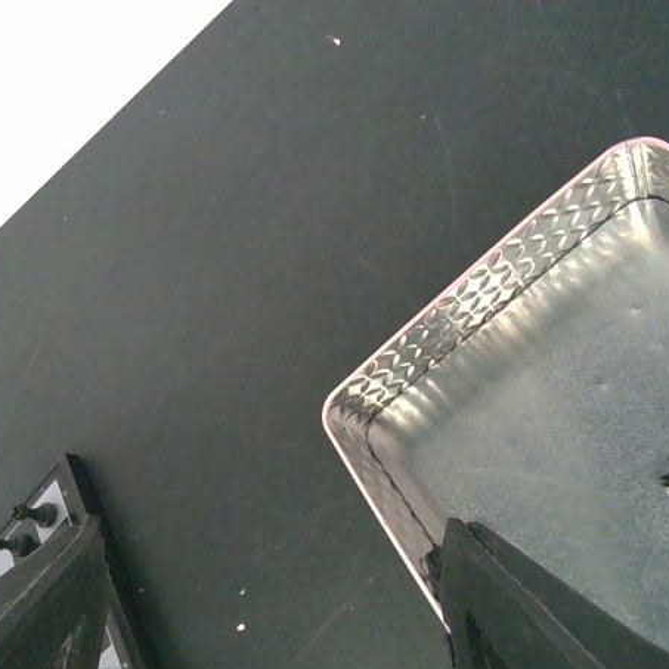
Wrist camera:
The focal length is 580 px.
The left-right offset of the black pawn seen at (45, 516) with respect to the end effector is 153 mm left.
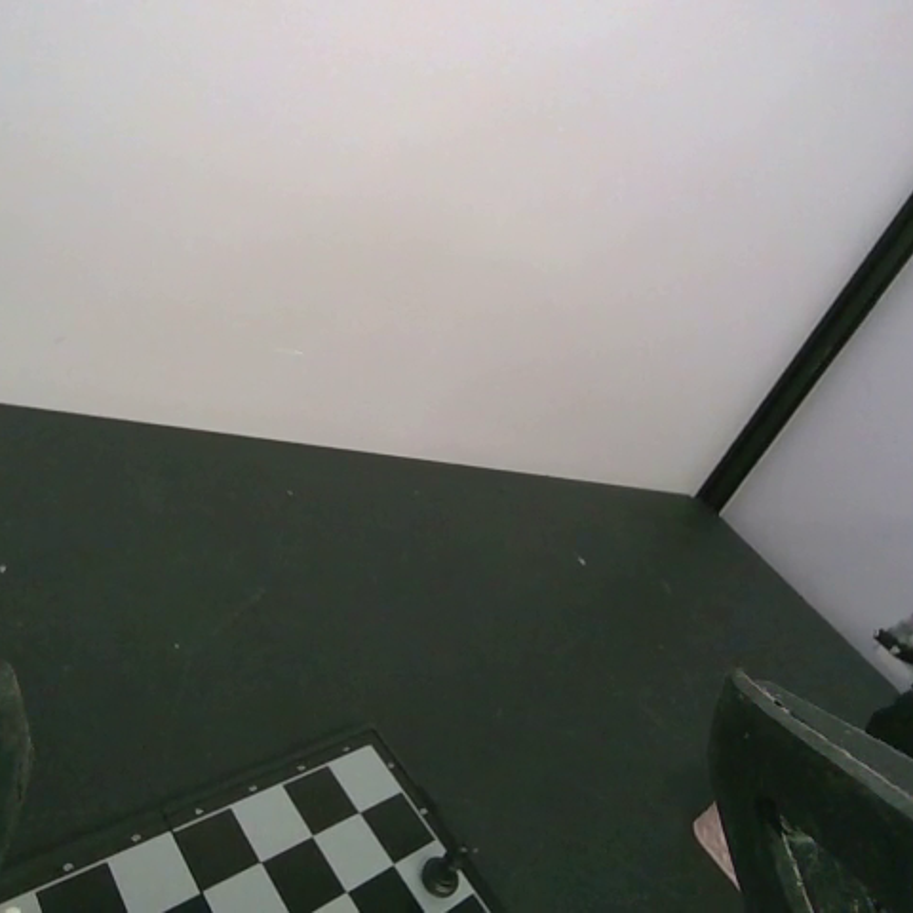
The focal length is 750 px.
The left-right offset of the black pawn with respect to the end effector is 36 mm right.
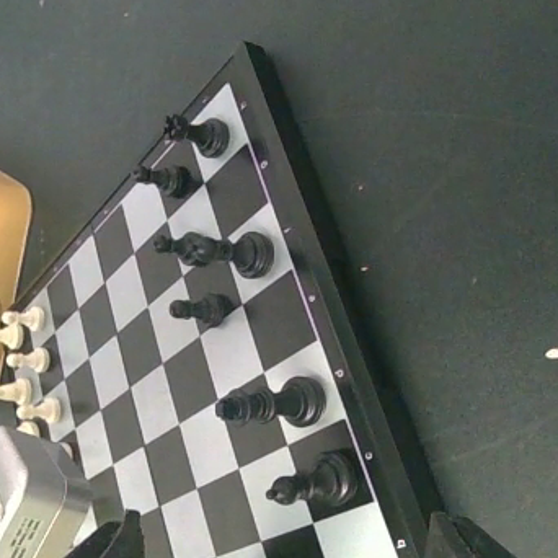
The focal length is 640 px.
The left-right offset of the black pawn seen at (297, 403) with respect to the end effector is 6 mm right.
